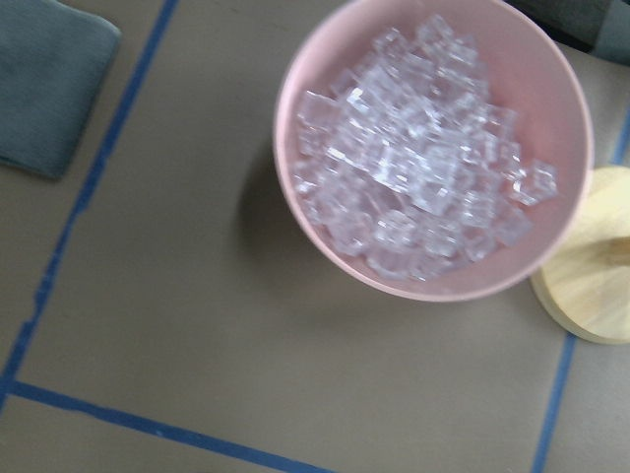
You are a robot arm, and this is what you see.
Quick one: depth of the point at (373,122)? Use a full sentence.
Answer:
The picture puts the point at (373,122) at a depth of 12.2 in.
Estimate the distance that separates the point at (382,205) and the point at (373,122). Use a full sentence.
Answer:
As the crow flies, the point at (382,205) to the point at (373,122) is 2.2 in.
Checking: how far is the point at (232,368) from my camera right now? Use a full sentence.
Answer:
The distance between the camera and the point at (232,368) comes out to 13.4 in.
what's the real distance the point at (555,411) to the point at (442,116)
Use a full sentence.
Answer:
distance from the point at (555,411) to the point at (442,116) is roughly 10.0 in
